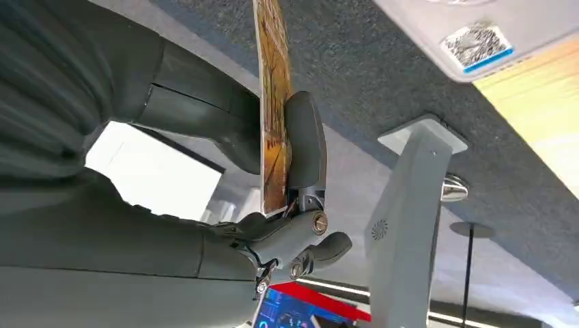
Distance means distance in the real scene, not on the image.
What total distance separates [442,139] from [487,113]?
22.0 cm

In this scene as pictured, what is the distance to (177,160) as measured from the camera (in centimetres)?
251.0

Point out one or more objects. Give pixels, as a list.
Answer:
- sensor (478,35)
- card (272,116)

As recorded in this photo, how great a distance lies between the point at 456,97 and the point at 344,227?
2173 millimetres

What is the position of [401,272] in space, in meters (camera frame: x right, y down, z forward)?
(0.414, 0.397, 1.097)

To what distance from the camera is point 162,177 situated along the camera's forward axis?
242.8cm

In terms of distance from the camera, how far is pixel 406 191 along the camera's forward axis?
122.2 cm

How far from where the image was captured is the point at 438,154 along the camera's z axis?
52.65 inches

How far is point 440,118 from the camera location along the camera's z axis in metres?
1.291

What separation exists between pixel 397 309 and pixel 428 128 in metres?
0.769

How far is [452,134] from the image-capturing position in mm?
1305

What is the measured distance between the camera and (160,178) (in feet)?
7.935

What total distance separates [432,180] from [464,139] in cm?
26.4

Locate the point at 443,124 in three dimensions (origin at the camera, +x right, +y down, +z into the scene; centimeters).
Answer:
(66.9, -18.3, 128.3)

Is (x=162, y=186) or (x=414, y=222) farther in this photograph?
(x=162, y=186)

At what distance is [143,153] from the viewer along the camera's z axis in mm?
2381
